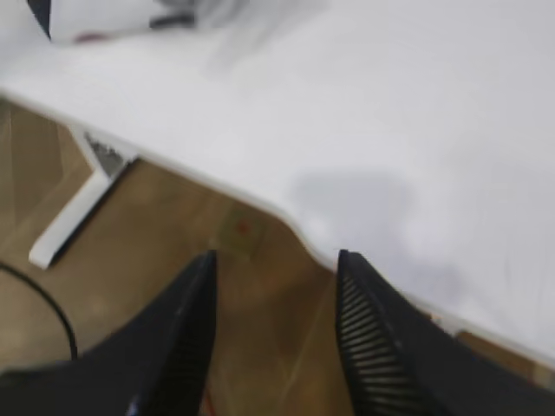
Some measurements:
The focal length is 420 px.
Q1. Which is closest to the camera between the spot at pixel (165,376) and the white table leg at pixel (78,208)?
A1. The spot at pixel (165,376).

